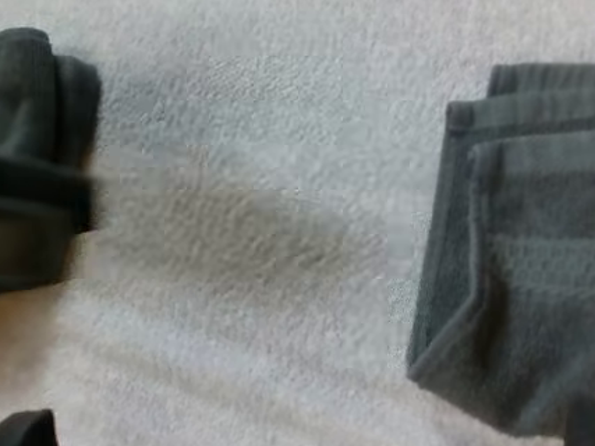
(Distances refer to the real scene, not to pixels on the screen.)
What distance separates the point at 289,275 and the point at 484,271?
110 mm

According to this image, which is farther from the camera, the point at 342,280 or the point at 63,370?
the point at 63,370

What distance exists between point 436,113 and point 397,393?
0.463 feet

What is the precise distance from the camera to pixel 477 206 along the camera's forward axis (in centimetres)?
40.0

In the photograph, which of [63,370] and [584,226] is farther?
[63,370]

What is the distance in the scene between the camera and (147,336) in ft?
1.597

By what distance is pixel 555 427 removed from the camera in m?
0.346

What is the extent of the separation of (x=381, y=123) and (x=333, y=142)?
0.092ft

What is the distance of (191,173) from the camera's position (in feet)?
1.650

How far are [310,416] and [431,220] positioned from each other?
0.114 m

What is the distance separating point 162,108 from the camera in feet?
1.737

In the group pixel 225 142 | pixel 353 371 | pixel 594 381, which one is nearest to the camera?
pixel 594 381

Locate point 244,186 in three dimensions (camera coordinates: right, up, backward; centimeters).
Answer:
(-3.0, 2.1, -48.1)

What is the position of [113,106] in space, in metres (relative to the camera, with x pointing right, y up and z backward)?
(-0.119, 0.075, -0.551)

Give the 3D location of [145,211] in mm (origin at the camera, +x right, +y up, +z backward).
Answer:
(-92, 7, -514)

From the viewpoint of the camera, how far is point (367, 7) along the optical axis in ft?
1.549

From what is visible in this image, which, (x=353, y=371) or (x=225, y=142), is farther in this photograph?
(x=225, y=142)

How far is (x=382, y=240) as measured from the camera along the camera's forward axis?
428mm

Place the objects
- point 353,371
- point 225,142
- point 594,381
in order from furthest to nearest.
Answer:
point 225,142 > point 353,371 > point 594,381

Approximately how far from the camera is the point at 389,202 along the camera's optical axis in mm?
432

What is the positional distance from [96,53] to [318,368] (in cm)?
27.9

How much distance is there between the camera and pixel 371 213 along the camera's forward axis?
435 mm

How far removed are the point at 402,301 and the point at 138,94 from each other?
234 mm
